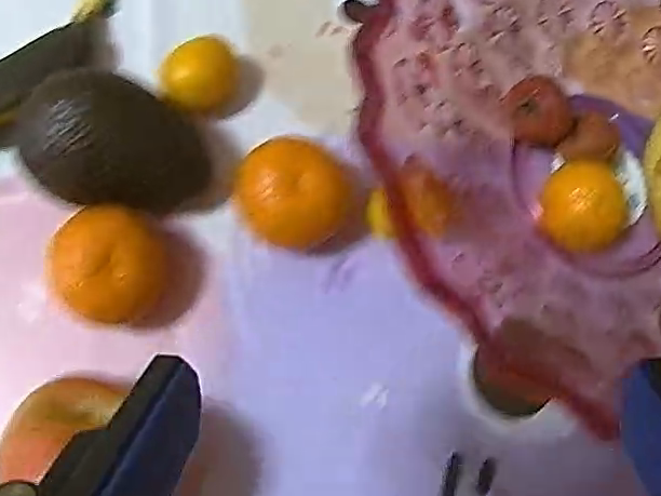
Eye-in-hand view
If this photo were rotated a quarter turn anticlockwise, which part would the dark avocado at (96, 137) end up in, bottom or top?
A: top
B: bottom
Answer: B
Which image half, left or right, should the arm drop a lid in so it shares a side with the dark avocado?
A: right
B: left
Answer: B
